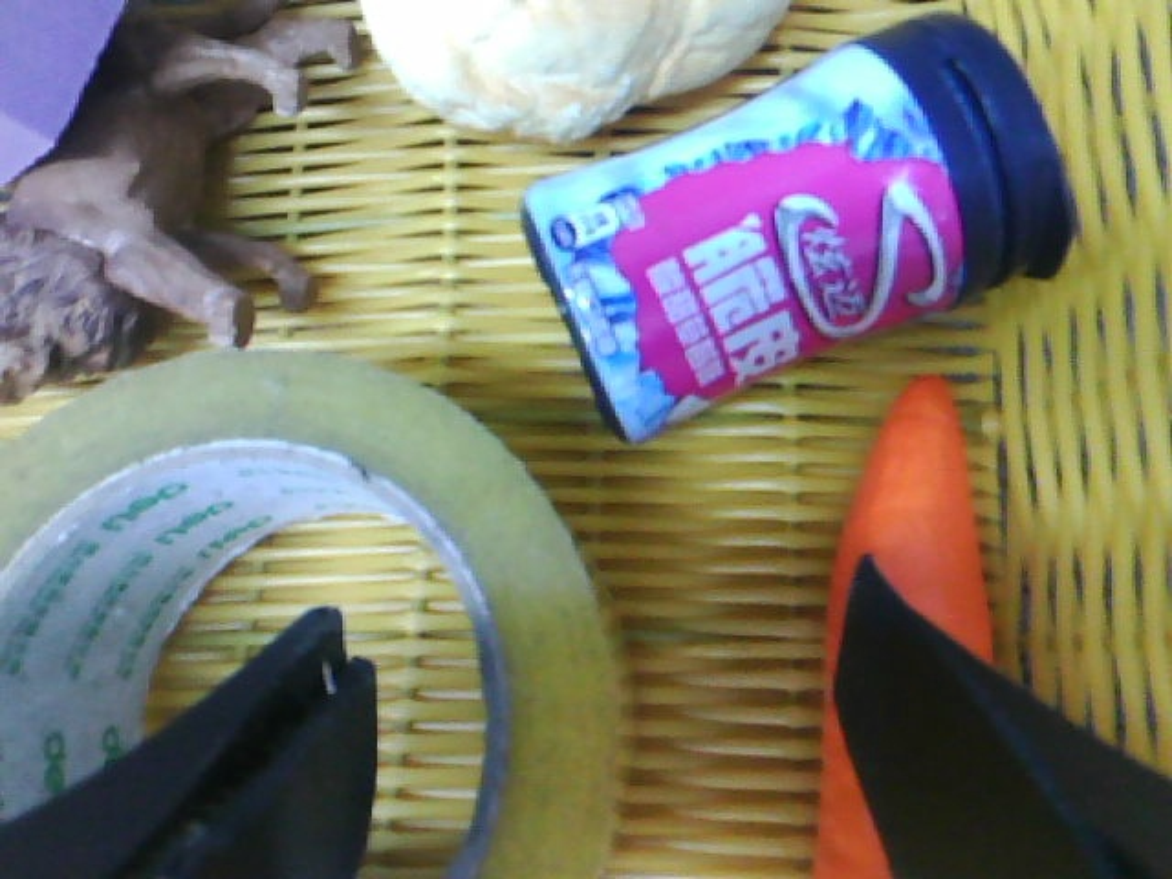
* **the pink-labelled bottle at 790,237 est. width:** 4.4 cm
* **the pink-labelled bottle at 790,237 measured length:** 8.0 cm
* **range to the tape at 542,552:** 12.8 cm
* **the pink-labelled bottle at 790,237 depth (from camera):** 14.3 cm
